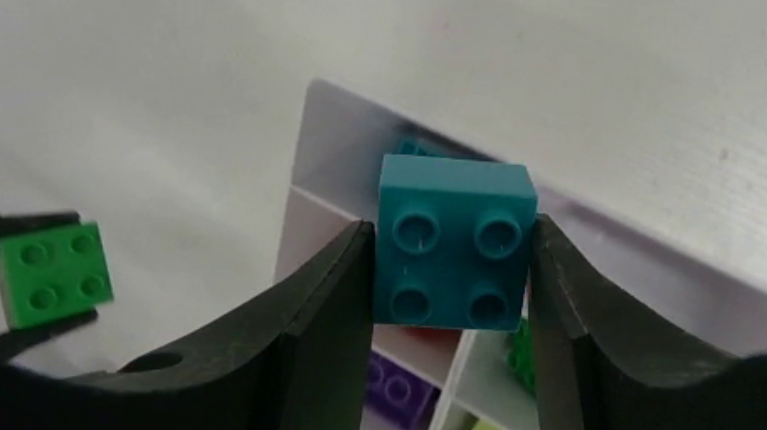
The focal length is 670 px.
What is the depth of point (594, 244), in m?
0.354
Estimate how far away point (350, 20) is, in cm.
40.8
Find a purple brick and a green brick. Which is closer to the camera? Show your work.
Purple brick: pixel (396, 393), depth ~ 32.9 cm
Green brick: pixel (52, 271), depth ~ 23.7 cm
Depths: 23.7 < 32.9
Closer to the camera: green brick
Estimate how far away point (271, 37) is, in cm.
42.1
